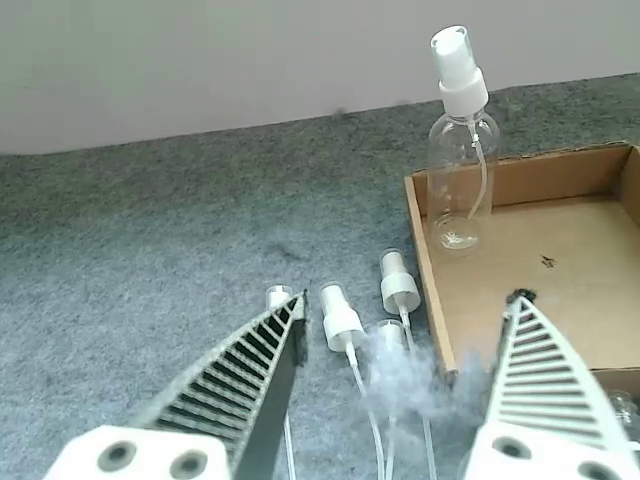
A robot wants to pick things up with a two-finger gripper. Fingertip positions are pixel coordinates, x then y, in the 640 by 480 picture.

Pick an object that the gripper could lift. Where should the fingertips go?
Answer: [[316, 340], [371, 325]]

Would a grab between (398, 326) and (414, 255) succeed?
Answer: No

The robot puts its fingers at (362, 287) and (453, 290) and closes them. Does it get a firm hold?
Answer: Yes

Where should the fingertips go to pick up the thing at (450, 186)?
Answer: [[362, 278], [453, 292]]

